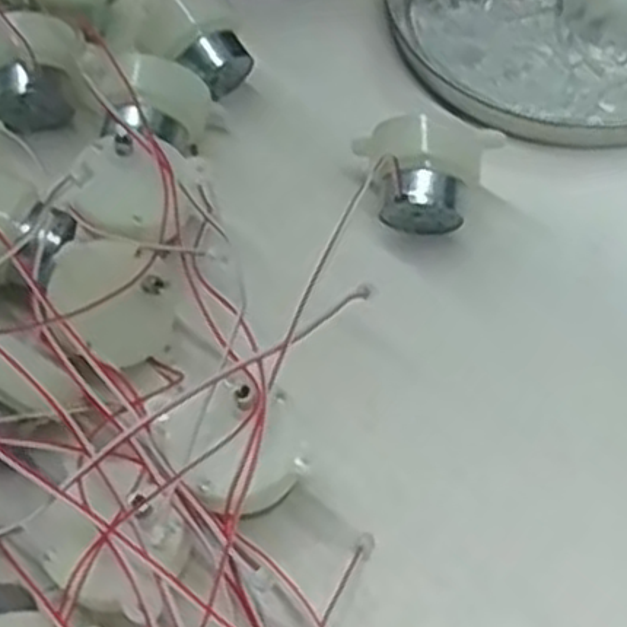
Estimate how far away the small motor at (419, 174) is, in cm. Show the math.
Endpoints: (356, 141), (503, 141)
Actual size ≈ 4.2 cm
Size in the image = 503 - 356 = 147 px
Focal length ≈ 1020 px
Depth = focal length · actual size / size in the image = 1020 · 4.2 / 147 = 29.1 cm
